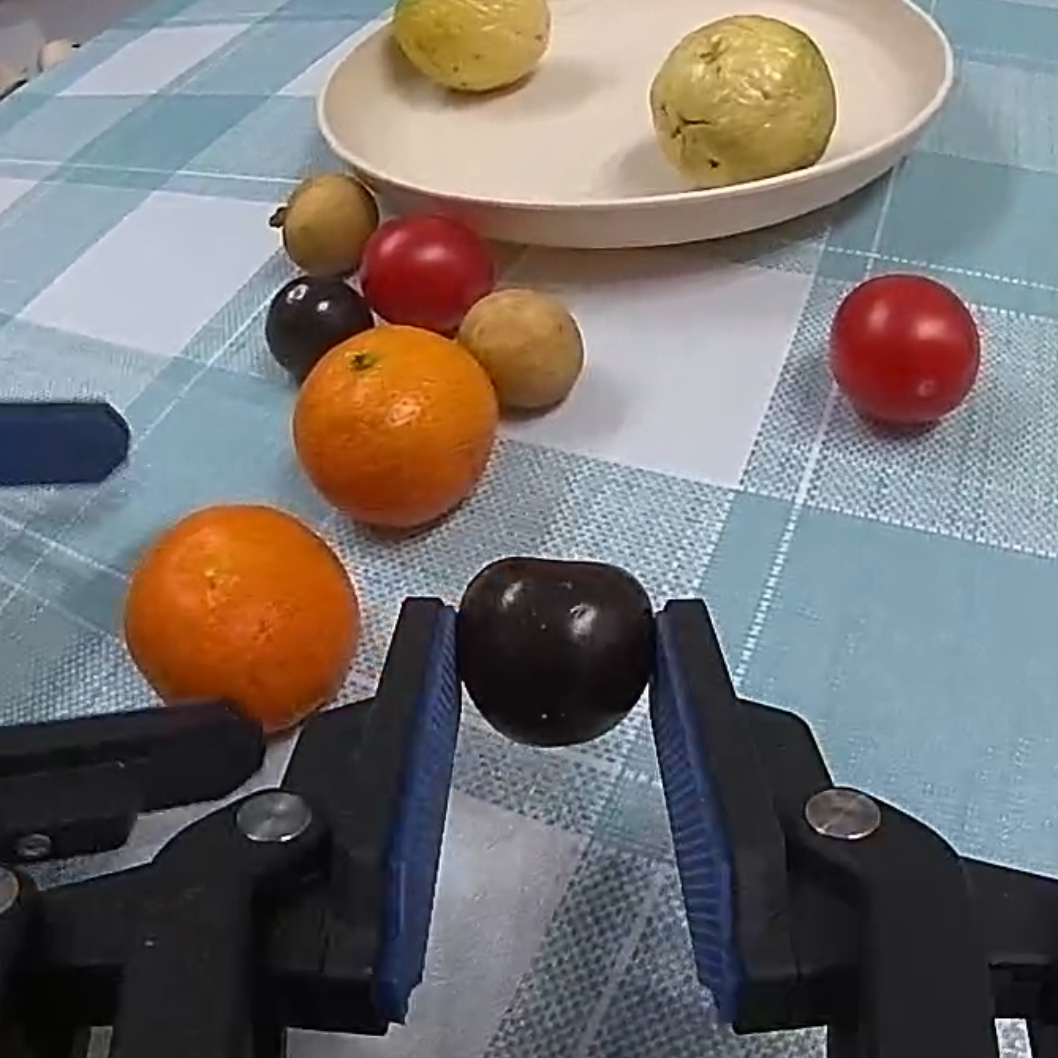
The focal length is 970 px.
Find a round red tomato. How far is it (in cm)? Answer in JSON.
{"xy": [903, 340], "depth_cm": 18.4}
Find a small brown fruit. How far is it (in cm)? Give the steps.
Pixel: (517, 334)
Opposite edges: (490, 293), (564, 399)
Size in the image = sqrt((564 - 490)**2 + (399 - 293)**2) = 129 px
Real size ~ 2.8 cm
Distance from the camera = focal length * real size / size in the image = 970 * 2.8 / 129 = 21.1 cm
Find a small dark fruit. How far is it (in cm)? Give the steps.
Pixel: (552, 641)
Opposite edges: (555, 560), (555, 745)
Size in the image = 745 - 560 = 185 px
Real size ~ 2.4 cm
Distance from the camera = focal length * real size / size in the image = 970 * 2.4 / 185 = 12.6 cm
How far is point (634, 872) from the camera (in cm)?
13.8
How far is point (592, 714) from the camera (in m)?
0.12
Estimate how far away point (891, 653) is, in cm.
16.1
